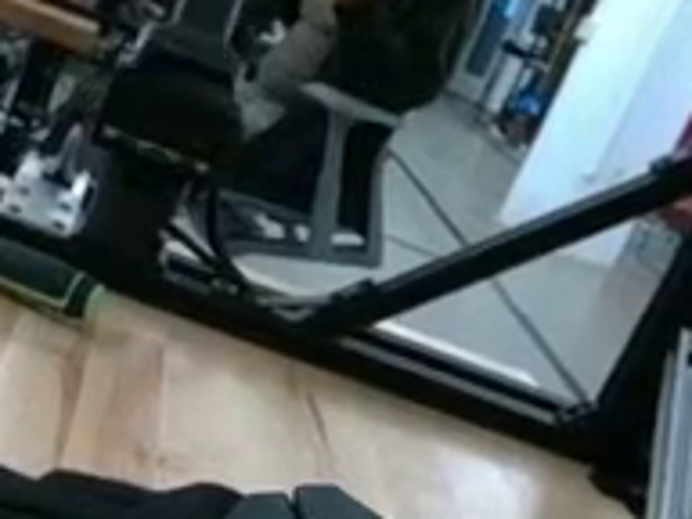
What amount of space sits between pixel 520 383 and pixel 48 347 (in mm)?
373

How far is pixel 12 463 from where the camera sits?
0.48 m

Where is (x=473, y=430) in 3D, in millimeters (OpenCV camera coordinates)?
(81, 113, 778)

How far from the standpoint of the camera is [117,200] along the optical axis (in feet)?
2.43

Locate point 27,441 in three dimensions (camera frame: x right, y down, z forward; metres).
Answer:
(-0.144, 0.082, 0.508)

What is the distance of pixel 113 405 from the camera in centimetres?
58.0

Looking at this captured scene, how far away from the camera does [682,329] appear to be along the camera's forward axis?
802 mm

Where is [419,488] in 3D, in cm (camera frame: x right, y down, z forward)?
(3.9, 12.7, 65.1)

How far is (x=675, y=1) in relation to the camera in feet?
15.78

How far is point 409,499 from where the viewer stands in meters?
0.63

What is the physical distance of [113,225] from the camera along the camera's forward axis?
0.74 m

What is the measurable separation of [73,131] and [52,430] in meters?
0.32

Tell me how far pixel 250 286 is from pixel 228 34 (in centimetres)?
17.2

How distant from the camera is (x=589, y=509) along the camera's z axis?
0.73 meters

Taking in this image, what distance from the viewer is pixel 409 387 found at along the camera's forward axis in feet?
2.59
